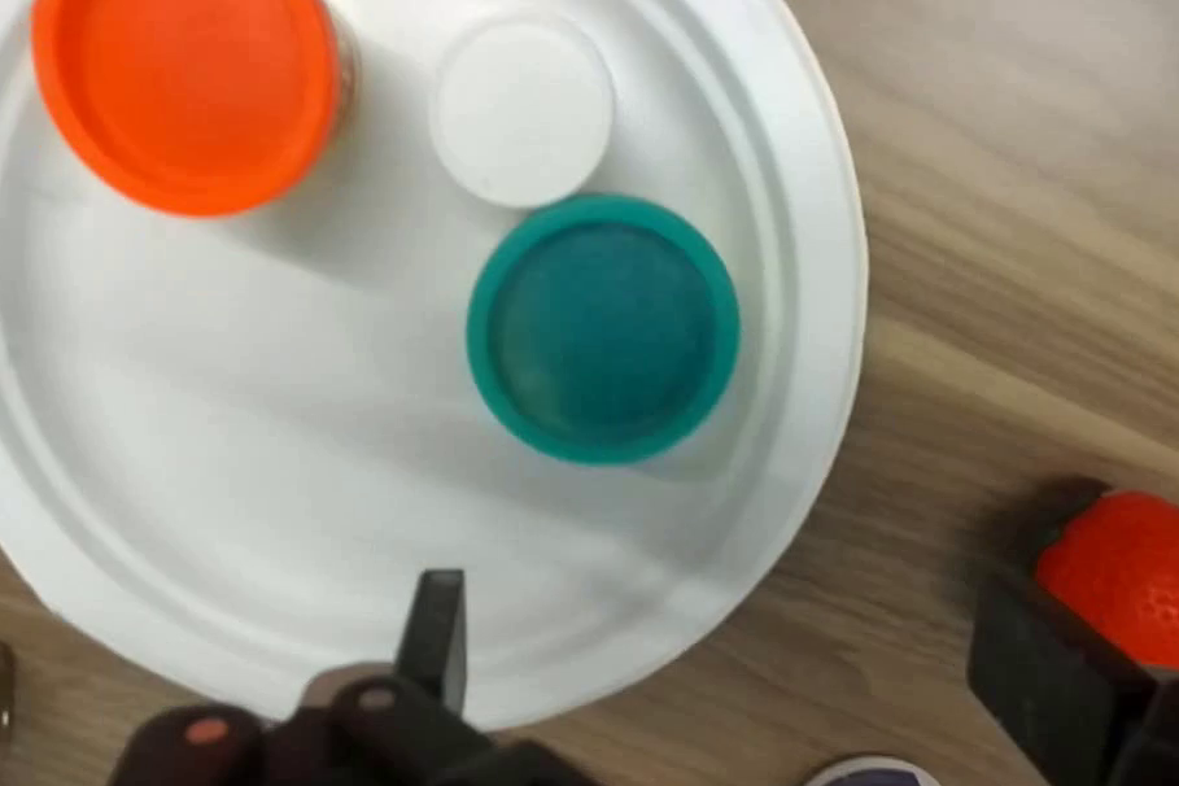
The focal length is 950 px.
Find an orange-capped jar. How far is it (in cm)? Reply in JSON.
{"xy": [191, 99], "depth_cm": 16.5}
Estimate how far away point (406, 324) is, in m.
0.232
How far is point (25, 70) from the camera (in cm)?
20.1
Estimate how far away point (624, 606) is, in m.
0.242
